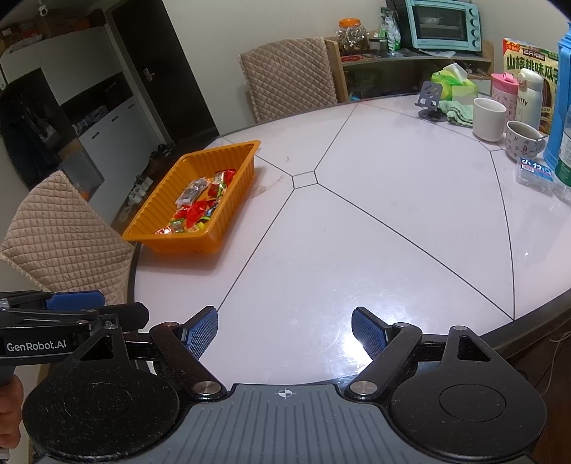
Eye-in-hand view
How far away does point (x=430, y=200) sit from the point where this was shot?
38.7 cm
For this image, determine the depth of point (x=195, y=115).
283.7 cm
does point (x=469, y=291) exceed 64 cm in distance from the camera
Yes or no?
no
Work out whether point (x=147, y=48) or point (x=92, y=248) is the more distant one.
point (x=147, y=48)
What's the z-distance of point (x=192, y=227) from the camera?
47.2 cm
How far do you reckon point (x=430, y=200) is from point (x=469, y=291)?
17.4 cm
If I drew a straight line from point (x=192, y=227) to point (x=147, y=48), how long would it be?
316.7 cm
